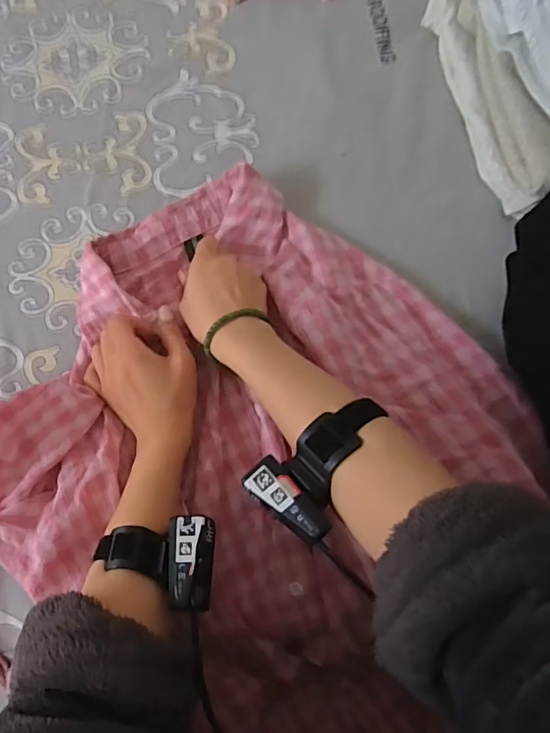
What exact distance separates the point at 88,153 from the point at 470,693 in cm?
59.7

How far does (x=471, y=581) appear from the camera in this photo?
0.855 feet

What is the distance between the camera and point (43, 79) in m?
0.59

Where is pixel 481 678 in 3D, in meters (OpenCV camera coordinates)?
(0.099, 0.157, 0.249)

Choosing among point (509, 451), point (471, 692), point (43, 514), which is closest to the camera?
point (471, 692)

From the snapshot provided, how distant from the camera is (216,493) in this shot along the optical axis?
43.5cm

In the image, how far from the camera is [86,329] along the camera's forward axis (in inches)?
18.71

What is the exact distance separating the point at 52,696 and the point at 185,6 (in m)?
0.72

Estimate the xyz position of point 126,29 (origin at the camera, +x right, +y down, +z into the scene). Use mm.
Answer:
(-186, -392, 616)

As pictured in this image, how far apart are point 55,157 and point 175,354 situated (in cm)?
29.6

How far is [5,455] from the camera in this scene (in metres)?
0.39

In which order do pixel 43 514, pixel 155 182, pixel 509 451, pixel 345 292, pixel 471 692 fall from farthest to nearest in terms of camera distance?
pixel 155 182, pixel 345 292, pixel 509 451, pixel 43 514, pixel 471 692

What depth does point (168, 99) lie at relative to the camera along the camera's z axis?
0.59 m

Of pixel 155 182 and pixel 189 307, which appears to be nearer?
pixel 189 307

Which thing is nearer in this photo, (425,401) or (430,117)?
(425,401)

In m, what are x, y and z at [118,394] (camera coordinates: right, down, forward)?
(-0.147, 0.028, 0.431)

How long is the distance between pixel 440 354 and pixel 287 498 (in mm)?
222

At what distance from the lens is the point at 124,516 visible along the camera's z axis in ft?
1.25

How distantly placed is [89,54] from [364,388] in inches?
20.01

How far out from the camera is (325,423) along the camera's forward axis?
35.8cm

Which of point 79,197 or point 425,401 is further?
point 79,197

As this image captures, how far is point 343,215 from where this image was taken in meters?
0.56

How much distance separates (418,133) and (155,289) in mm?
314
